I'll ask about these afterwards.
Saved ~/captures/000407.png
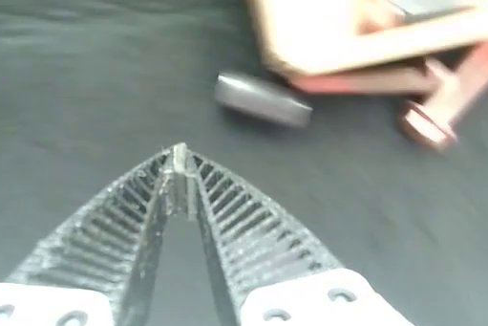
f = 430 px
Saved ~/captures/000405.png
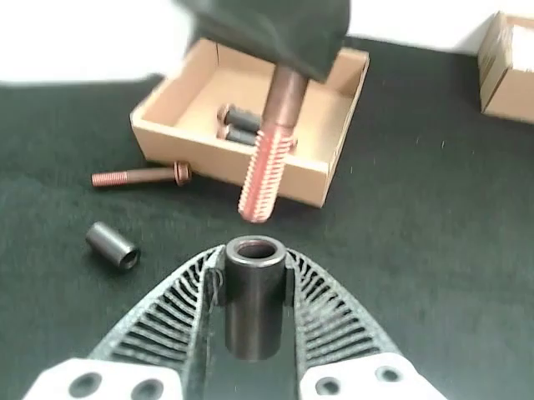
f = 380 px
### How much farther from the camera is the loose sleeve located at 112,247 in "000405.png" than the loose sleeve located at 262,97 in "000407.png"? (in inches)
2.4 inches

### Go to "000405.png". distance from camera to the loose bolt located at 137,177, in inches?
~11.9 inches

